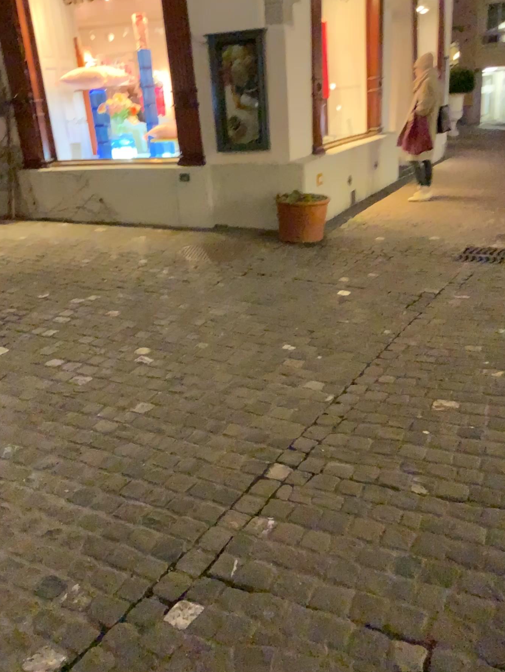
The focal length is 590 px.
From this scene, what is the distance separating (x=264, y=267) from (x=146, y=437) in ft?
8.15

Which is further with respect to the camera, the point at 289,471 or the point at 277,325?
the point at 277,325

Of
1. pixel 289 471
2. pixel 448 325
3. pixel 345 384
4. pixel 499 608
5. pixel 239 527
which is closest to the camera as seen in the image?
pixel 499 608

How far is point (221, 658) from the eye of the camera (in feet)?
4.93

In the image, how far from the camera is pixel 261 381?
297 centimetres

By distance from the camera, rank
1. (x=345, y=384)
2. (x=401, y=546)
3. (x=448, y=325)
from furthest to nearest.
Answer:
1. (x=448, y=325)
2. (x=345, y=384)
3. (x=401, y=546)

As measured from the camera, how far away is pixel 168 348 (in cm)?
336

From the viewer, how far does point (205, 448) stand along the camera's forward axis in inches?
95.4

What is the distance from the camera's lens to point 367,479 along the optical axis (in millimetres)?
2177

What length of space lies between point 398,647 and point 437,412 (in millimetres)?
1256

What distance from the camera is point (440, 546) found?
71.3 inches

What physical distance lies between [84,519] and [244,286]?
2.54 m

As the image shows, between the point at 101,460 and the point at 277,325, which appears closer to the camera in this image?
the point at 101,460

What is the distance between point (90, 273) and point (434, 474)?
3351 millimetres

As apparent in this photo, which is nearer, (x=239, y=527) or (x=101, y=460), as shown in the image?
(x=239, y=527)

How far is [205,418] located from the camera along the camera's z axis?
265 centimetres

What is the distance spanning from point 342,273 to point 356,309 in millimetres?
779

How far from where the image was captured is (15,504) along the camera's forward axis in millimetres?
2110

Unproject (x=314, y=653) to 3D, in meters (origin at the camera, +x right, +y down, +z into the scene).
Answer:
(0.15, 0.79, 1.49)

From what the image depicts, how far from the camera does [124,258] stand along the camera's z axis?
16.3 feet

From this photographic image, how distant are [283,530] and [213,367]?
130 centimetres

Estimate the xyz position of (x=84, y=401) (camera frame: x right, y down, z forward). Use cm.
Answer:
(-79, 31, 281)

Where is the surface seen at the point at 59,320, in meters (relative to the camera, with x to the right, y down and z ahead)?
(-1.23, -0.10, 3.81)
